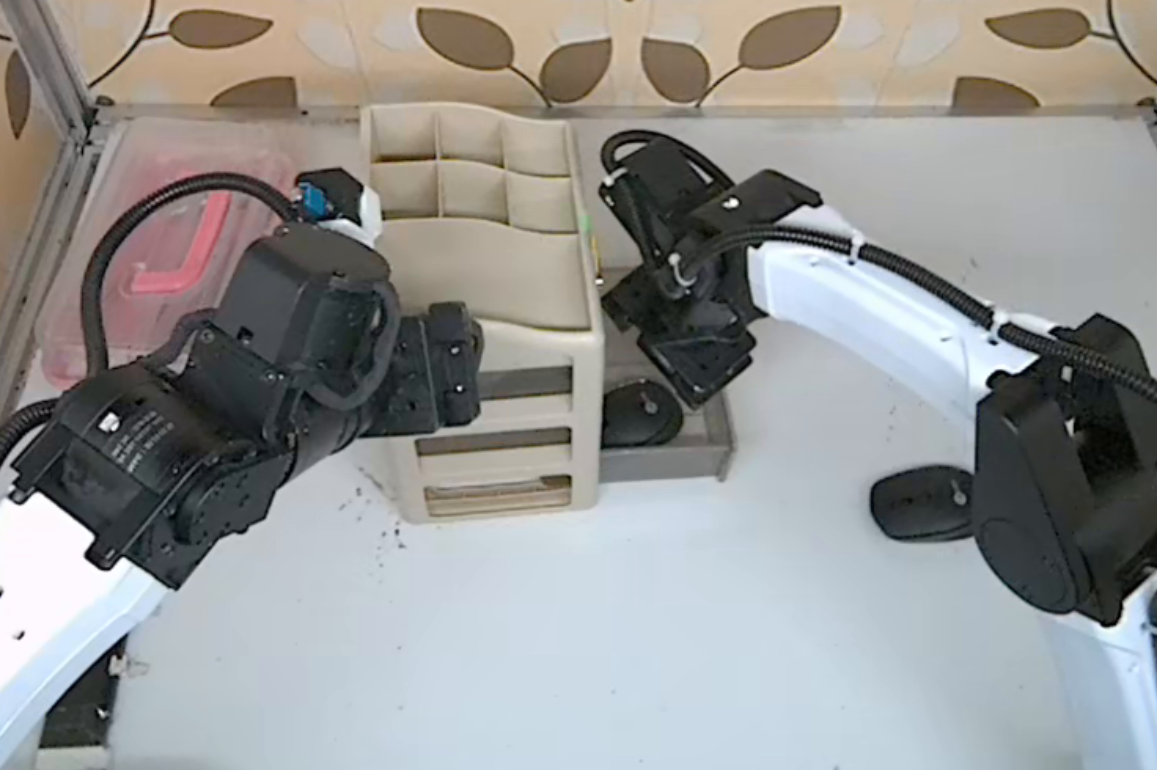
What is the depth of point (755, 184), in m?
0.73
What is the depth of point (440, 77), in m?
1.23
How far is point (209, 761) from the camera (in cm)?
86.8
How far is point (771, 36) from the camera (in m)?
1.20
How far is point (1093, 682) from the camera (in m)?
0.60
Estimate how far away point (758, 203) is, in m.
0.72
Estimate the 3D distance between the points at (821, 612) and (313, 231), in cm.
57.5
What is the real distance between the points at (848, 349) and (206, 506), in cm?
36.5
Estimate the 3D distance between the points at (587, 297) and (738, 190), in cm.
12.4
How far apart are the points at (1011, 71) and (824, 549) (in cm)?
58.5
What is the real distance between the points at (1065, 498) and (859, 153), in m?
0.72
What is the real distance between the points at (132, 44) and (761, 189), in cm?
76.4
